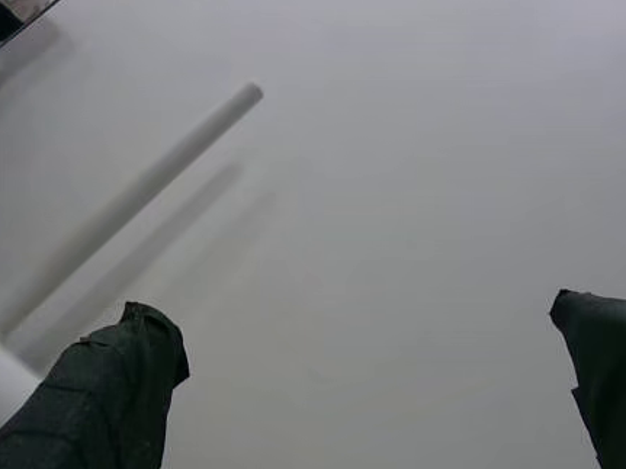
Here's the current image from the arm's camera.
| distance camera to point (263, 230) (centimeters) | 66.6 |
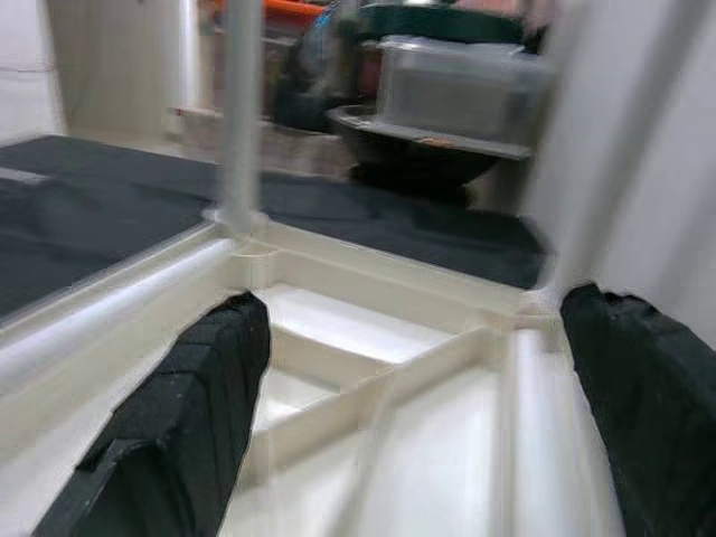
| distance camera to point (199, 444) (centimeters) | 6.8 |
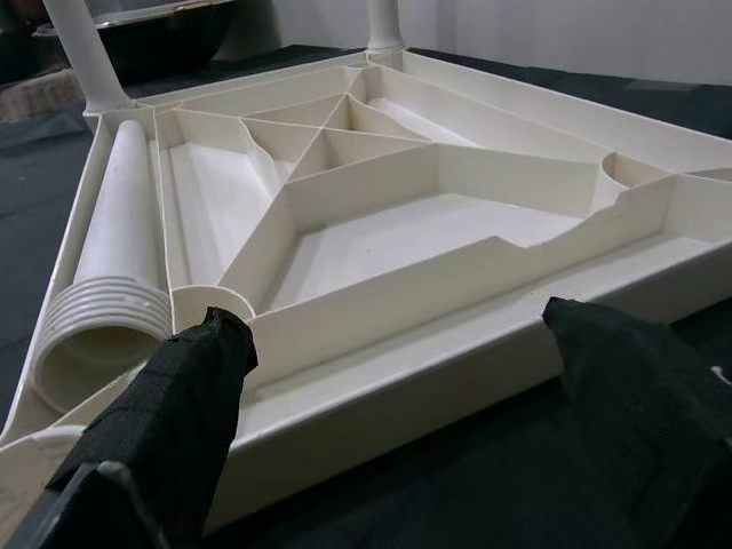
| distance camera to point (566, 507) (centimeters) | 13.2 |
